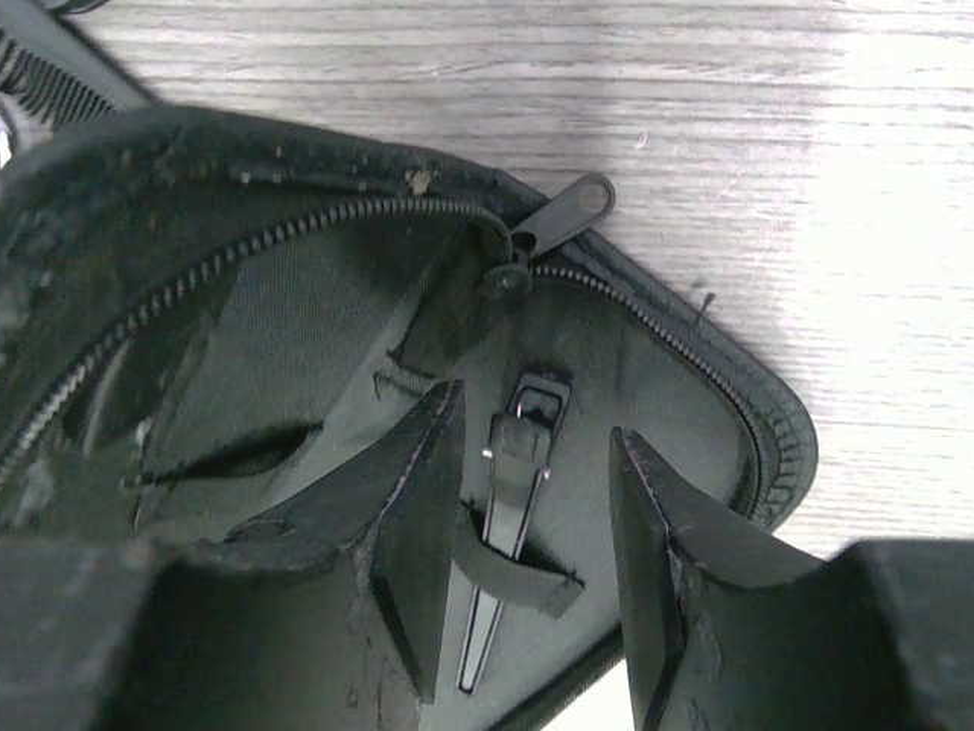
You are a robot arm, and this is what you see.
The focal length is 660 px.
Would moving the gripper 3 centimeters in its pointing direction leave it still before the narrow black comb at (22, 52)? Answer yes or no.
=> yes
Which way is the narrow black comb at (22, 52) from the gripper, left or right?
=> Hmm, left.
